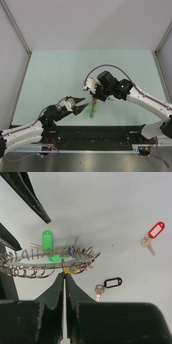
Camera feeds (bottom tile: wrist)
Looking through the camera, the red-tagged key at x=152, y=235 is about thirty-four centimetres away.
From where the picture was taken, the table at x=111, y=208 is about thirty-three centimetres away.
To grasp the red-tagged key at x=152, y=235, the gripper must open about two centimetres.
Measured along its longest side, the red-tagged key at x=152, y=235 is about five centimetres.
